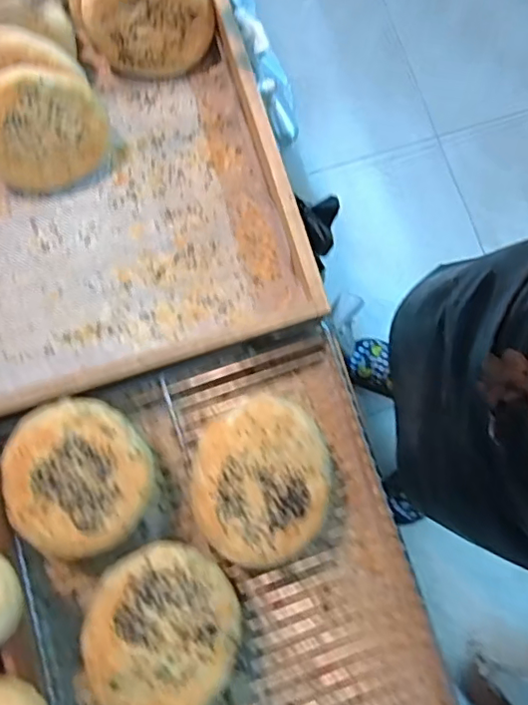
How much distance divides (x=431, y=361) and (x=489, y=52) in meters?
1.310

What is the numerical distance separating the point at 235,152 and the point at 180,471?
31.2 centimetres

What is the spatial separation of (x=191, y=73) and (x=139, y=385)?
1.076 feet

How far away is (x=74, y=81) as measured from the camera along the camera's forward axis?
476 millimetres

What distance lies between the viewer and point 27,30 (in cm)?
46.7

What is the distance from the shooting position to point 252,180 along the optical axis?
1.799ft

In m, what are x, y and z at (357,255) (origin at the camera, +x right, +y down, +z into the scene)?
(0.231, -0.245, 1.369)

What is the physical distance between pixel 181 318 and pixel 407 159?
105.3 cm

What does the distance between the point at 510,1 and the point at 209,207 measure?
1.458 metres

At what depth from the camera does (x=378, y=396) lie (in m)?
1.326

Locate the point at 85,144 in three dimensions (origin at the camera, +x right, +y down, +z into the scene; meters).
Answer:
(-0.166, -0.195, 0.506)

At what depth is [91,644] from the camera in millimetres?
460

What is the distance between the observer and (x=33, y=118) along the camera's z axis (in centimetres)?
47.8

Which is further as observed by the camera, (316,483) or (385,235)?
(385,235)

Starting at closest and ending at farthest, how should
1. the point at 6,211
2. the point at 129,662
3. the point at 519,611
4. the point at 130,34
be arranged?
the point at 129,662 < the point at 130,34 < the point at 6,211 < the point at 519,611

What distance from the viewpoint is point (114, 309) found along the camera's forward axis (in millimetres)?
546

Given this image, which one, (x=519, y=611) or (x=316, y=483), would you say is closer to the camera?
(x=316, y=483)

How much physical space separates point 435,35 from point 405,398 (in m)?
1.201

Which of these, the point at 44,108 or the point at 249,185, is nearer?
the point at 44,108

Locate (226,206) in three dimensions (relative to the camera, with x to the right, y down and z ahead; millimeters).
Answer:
(-37, -147, 547)

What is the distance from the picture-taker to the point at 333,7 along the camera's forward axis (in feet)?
4.781

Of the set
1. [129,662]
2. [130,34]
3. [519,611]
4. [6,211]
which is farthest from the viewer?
[519,611]

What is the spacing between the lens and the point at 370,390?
1.329m
